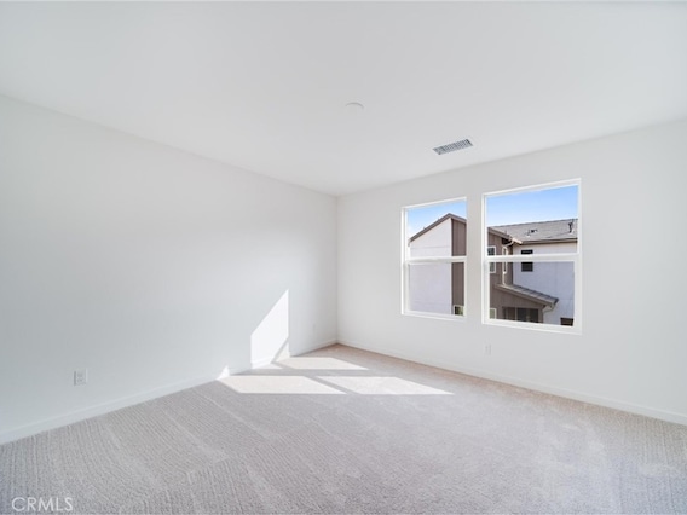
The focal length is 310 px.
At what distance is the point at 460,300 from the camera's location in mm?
3966

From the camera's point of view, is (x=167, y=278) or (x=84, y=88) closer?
(x=84, y=88)

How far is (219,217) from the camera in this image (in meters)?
3.73

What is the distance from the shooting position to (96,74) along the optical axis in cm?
212

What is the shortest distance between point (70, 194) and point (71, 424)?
6.25 ft

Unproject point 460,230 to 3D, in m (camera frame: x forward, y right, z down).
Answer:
(3.97, 1.54, -0.36)

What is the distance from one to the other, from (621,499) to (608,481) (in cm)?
15

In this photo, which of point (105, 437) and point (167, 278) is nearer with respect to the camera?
point (105, 437)

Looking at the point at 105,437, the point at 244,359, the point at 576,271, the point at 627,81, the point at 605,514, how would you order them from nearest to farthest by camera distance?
the point at 605,514, the point at 627,81, the point at 105,437, the point at 576,271, the point at 244,359

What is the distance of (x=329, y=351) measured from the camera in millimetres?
4768

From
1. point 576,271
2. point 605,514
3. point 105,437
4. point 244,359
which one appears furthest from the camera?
point 244,359

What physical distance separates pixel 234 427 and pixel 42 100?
117 inches

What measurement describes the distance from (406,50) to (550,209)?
2.48 metres

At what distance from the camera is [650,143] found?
8.54 feet

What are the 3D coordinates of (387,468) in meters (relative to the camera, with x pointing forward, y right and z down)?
(2.00, 0.29, 1.38)

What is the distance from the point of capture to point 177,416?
276cm

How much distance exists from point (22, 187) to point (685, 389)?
18.2 feet

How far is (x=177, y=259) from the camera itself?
3363mm

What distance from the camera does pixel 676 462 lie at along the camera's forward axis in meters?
1.96

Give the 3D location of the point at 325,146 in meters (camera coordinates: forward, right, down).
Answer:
(3.21, -0.18, -1.15)

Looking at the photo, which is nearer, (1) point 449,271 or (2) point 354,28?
(2) point 354,28

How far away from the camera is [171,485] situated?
190 cm

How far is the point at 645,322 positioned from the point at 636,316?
72 mm
